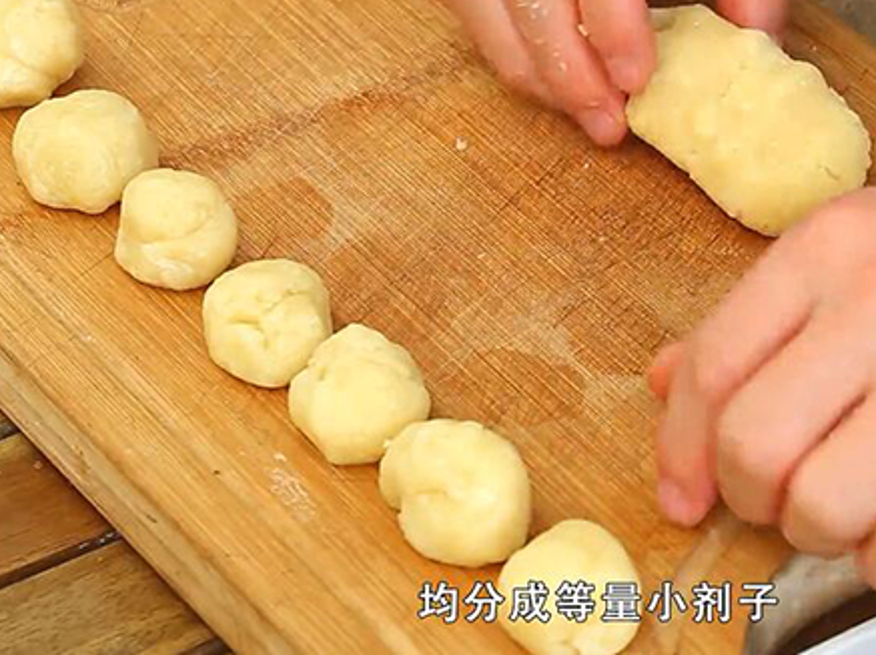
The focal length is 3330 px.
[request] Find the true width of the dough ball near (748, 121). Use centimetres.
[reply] Around 4 cm across.
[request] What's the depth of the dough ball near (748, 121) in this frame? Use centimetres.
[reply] About 91 cm.
